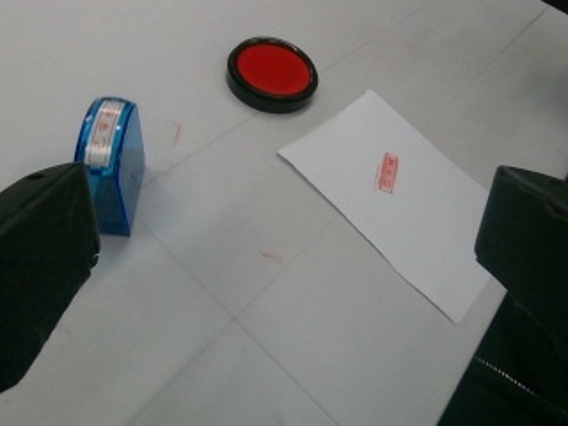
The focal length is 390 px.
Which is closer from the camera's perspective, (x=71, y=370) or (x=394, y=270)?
(x=71, y=370)

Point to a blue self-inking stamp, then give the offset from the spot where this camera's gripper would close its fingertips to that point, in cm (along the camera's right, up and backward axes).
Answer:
[110,164], offset (-7.2, 1.6, -5.3)

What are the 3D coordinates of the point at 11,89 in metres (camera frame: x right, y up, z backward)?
(-0.171, 0.078, -0.231)

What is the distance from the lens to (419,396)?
0.199 m

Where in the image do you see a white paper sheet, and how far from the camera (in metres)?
(418, 220), 0.260 metres

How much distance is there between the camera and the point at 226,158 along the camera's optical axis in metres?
0.246

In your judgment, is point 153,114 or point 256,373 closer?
point 256,373

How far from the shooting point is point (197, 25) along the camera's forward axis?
1.012ft

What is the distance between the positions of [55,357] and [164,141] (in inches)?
5.36

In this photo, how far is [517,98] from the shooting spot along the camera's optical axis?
36.7 cm

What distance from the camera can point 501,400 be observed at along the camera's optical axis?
0.766 ft

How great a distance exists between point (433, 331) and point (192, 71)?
23.5 cm

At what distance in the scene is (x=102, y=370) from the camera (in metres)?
0.167

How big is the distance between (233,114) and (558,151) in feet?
0.917

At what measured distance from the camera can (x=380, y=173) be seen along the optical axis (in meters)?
0.273

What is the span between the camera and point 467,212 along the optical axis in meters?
0.275

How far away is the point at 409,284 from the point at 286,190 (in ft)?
0.304

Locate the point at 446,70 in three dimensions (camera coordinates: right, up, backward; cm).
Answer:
(14.9, 13.2, -36.3)

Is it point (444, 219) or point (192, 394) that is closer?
point (192, 394)
